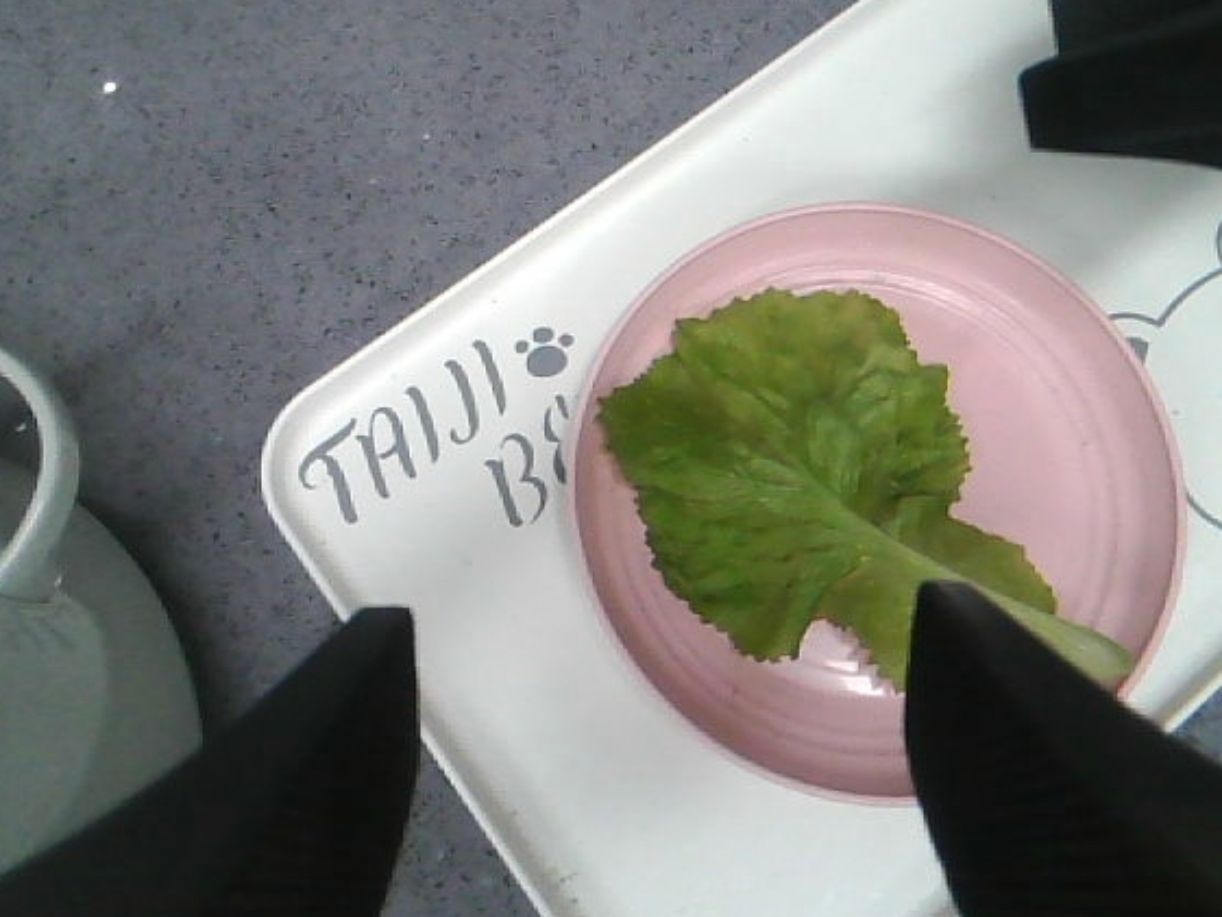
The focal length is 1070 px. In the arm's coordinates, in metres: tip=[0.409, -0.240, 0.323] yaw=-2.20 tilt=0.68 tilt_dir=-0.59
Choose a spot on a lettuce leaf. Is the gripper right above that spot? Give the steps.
Lettuce leaf: pixel (791, 449)
Spot straight below the gripper: (661, 705)
Error right in the image ~ 0.043 m
Error up in the image ~ 0.083 m
Image right, in the arm's axes = (cos(yaw), sin(yaw)) = (cos(-2.20), sin(-2.20)) = (-0.589, -0.808)
Image up, in the arm's axes = (-sin(yaw), cos(yaw)) = (0.808, -0.589)
Move = error right * image right + error up * image up = 0.043 * (-0.589, -0.808) + 0.083 * (0.808, -0.589) = (0.042, -0.084) m
Target = tip + move = (0.409, -0.240) + (0.042, -0.084) = (0.451, -0.324) m
Distance to move = sqrt(0.042**2 + (-0.084)**2) = 0.094 m
Lined up (within 0.02 m)? 0.094 >= 0.02, so no
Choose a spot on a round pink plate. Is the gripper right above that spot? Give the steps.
Round pink plate: pixel (1077, 473)
Spot straight below the gripper: (661, 705)
Error right in the image ~ 0.144 m
Error up in the image ~ 0.080 m
Image right, in the arm's axes = (cos(yaw), sin(yaw)) = (cos(-2.20), sin(-2.20)) = (-0.589, -0.808)
Image up, in the arm's axes = (-sin(yaw), cos(yaw)) = (0.808, -0.589)
Move = error right * image right + error up * image up = 0.144 * (-0.589, -0.808) + 0.080 * (0.808, -0.589) = (-0.020, -0.163) m
Target = tip + move = (0.409, -0.240) + (-0.020, -0.163) = (0.389, -0.403) m
Distance to move = sqrt((-0.020)**2 + (-0.163)**2) = 0.164 m
Lined up (within 0.02 m)? 0.164 >= 0.02, so no
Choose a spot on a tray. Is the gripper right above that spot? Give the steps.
Tray: pixel (412, 473)
Spot straight below the gripper: (661, 705)
Error right in the image ~ -0.088 m
Error up in the image ~ 0.078 m
Image right, in the arm's axes = (cos(yaw), sin(yaw)) = (cos(-2.20), sin(-2.20)) = (-0.589, -0.808)
Image up, in the arm's axes = (-sin(yaw), cos(yaw)) = (0.808, -0.589)
Move = error right * image right + error up * image up = -0.088 * (-0.589, -0.808) + 0.078 * (0.808, -0.589) = (0.115, 0.025) m
Target = tip + move = (0.409, -0.240) + (0.115, 0.025) = (0.524, -0.215) m
Distance to move = sqrt(0.115**2 + 0.025**2) = 0.118 m
Lined up (within 0.02 m)? 0.118 >= 0.02, so no
